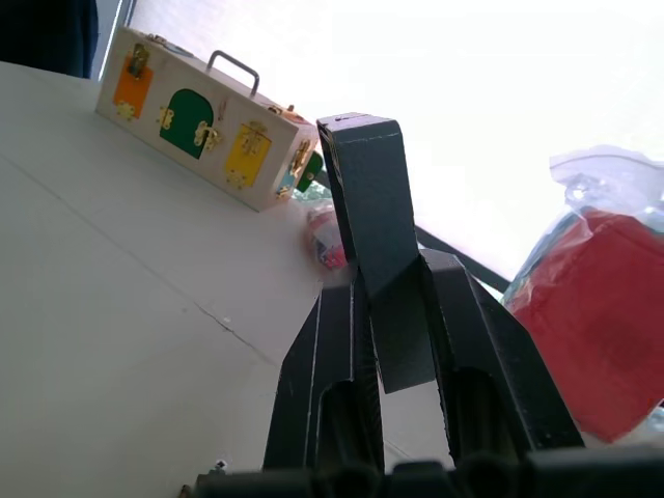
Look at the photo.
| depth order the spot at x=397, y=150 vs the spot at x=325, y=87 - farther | the spot at x=325, y=87 |
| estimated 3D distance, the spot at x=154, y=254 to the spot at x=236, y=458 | 19.8 cm |
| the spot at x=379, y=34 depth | 76.1 cm |
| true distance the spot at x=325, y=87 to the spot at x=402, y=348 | 78.7 cm |
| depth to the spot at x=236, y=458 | 22.6 cm |
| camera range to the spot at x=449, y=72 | 73.3 cm |
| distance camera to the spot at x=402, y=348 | 9.9 cm |
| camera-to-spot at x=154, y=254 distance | 35.3 cm |
